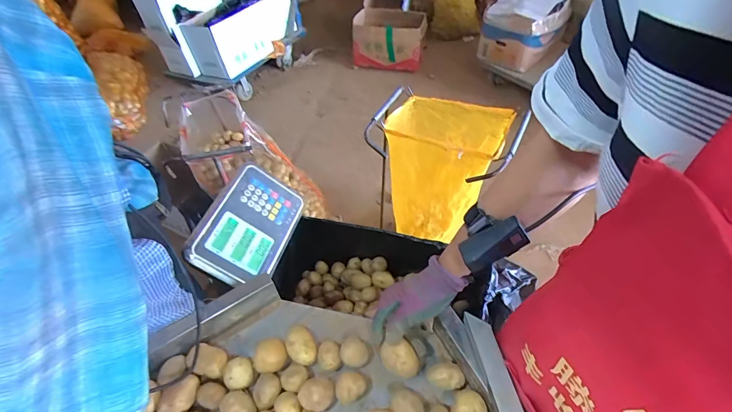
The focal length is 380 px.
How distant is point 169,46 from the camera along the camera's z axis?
231.4cm

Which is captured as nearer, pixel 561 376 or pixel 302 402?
pixel 561 376

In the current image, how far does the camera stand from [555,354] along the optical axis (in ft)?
1.028

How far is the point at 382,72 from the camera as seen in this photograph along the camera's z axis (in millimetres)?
2353

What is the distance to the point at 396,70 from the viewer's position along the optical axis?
237.4 cm

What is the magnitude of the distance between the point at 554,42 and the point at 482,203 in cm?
182.0

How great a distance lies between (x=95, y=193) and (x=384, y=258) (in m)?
0.611

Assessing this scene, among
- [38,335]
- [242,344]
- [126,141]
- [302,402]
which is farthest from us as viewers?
[126,141]

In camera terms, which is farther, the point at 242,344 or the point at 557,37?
the point at 557,37

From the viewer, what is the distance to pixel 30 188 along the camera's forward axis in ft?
0.877

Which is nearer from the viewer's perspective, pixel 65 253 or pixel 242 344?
pixel 65 253

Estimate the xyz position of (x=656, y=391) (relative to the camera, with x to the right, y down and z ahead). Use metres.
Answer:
(0.159, 0.102, 0.208)

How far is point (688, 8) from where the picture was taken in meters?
0.179

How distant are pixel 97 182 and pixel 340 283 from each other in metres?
0.617

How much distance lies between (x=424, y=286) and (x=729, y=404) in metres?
0.313

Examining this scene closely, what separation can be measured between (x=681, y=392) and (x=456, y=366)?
12.11 inches

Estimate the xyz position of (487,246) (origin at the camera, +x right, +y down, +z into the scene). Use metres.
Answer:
(0.128, 0.043, 0.401)

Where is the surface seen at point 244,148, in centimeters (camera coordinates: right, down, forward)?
(-30.9, -14.8, 97.0)

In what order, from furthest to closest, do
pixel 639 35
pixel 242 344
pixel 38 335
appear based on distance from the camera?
pixel 242 344, pixel 38 335, pixel 639 35

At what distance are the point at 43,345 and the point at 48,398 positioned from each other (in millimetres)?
55

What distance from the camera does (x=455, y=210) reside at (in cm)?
102.0

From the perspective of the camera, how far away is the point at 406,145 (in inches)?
39.24

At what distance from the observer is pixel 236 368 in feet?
1.636
